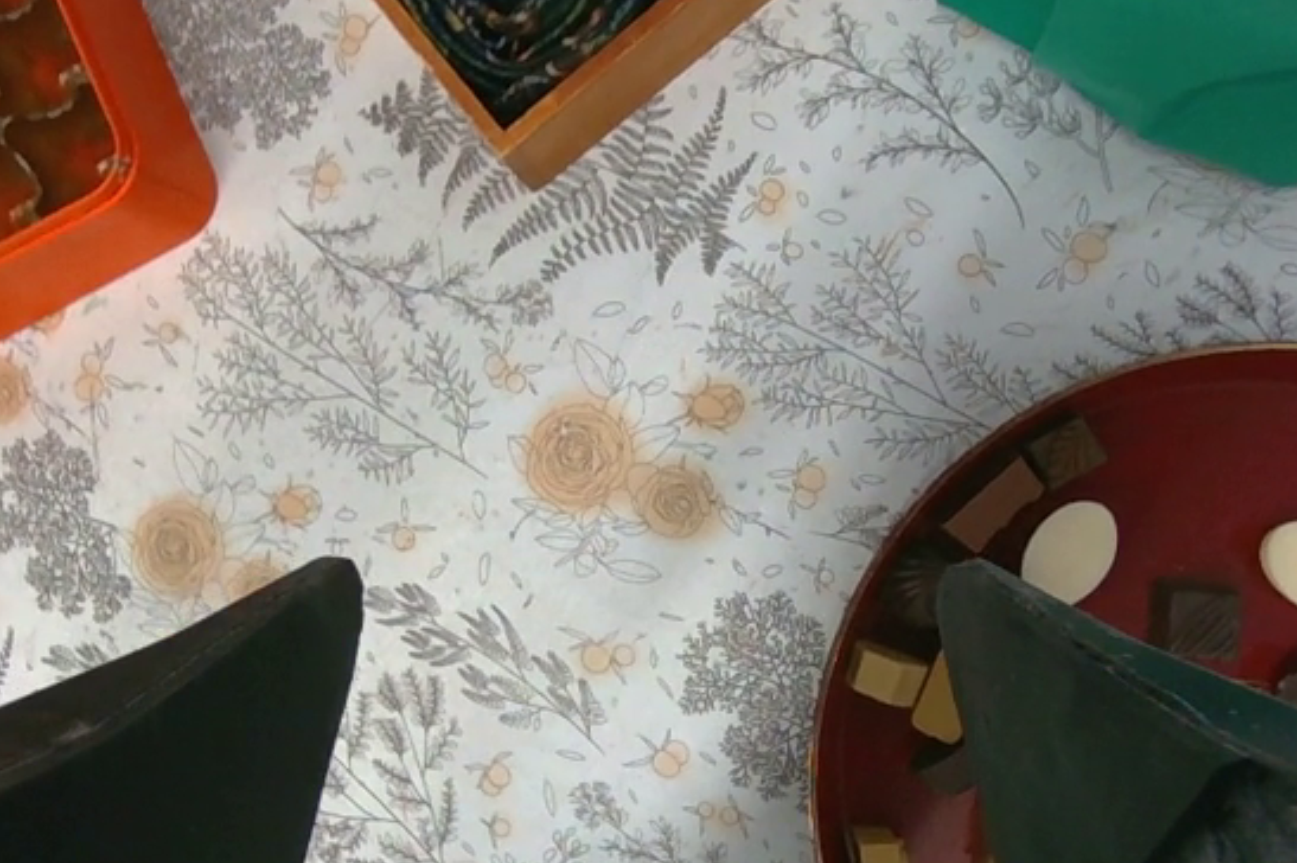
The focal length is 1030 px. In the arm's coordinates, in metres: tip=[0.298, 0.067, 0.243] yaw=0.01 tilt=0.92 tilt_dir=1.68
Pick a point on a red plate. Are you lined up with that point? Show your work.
Red plate: pixel (1255, 437)
Where the gripper would land if it went straight down: (743, 528)
Offset right in the picture ≈ 0.178 m
Offset up in the picture ≈ 0.031 m
Picture right, in the arm's axes = (cos(yaw), sin(yaw)) = (cos(0.01), sin(0.01)) = (1.000, 0.010)
Picture up, in the arm's axes = (-sin(yaw), cos(yaw)) = (-0.010, 1.000)
Move = offset right * picture right + offset up * picture up = 0.178 * (1.000, 0.010) + 0.031 * (-0.010, 1.000) = (0.178, 0.033) m
Goal = tip + move = (0.298, 0.067) + (0.178, 0.033) = (0.476, 0.100) m
Distance to move = sqrt(0.178^2 + 0.033^2) = 0.181 m
Lined up (within 0.02 m)? 0.181 >= 0.02, so no
